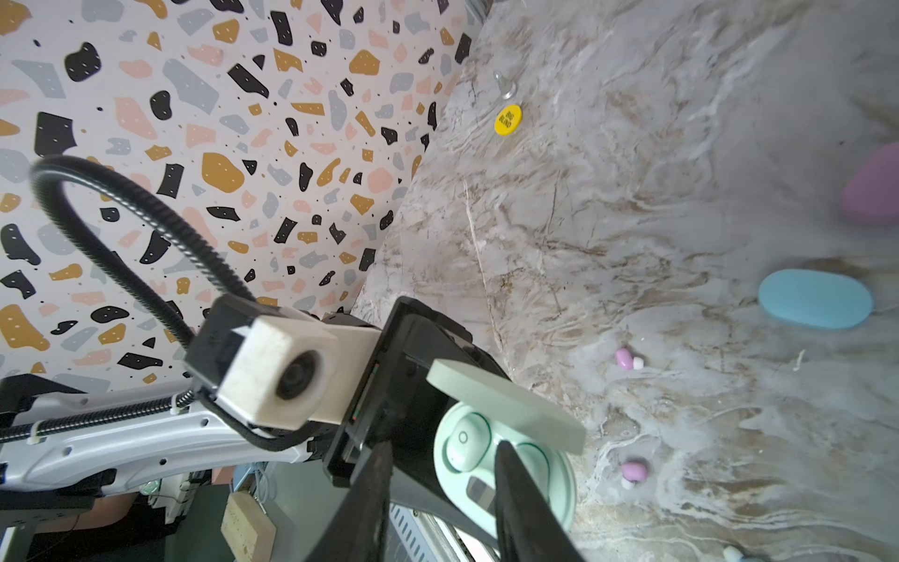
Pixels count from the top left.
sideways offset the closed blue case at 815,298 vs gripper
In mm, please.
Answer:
295 mm right
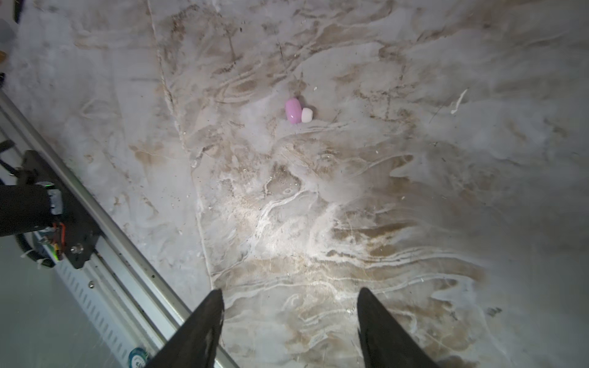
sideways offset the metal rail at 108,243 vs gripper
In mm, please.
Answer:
249 mm left
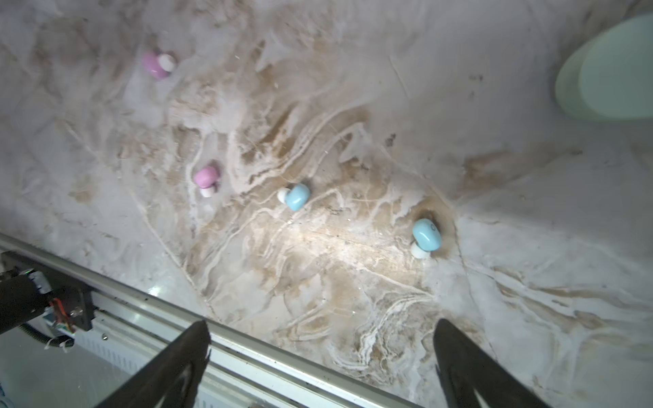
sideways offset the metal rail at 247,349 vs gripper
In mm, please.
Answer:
78 mm left
